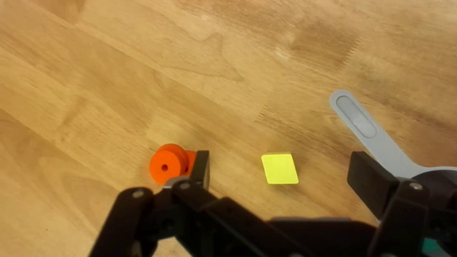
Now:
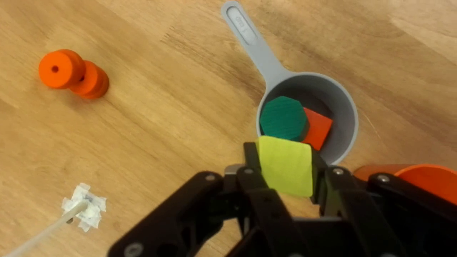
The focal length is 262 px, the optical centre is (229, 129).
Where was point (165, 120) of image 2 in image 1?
[268, 201]
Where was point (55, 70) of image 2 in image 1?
[165, 168]
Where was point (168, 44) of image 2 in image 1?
[263, 123]
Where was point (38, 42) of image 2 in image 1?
[139, 132]
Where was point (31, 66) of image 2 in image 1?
[135, 155]
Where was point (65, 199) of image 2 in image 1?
out of view
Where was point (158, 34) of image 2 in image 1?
[252, 114]
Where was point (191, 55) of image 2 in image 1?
[289, 133]
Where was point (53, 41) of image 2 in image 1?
[153, 129]
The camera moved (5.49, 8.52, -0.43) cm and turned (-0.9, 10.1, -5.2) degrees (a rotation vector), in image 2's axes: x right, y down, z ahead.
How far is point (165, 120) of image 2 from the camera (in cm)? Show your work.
Same point in image 1: (268, 201)
Lens distortion: small
With the camera's turn undone = (268, 201) rotated by (0.9, -10.1, 5.2) degrees = (215, 197)
Disparity in y = 197 - 120 = 77 px
Pixels from centre = 197 - 129 = 68 px
Depth = (focal length · move down - pixels from centre · move ahead) / disparity = (262 · 8.52 - 68 · (-0.43)) / 77 = (2232.24 - (-29.24)) / 77 = 2261.48 / 77 = 29.4 cm
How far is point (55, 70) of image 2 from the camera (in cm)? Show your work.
Same point in image 1: (165, 168)
Lens distortion: small
With the camera's turn undone = (165, 168) rotated by (0.9, -10.1, 5.2) degrees = (110, 158)
Disparity in y = 158 - 70 = 88 px
Pixels from centre = 158 - 129 = 29 px
Depth = (focal length · move down - pixels from centre · move ahead) / disparity = (262 · 8.52 - 29 · (-0.43)) / 88 = (2232.24 - (-12.47)) / 88 = 2244.71 / 88 = 25.5 cm
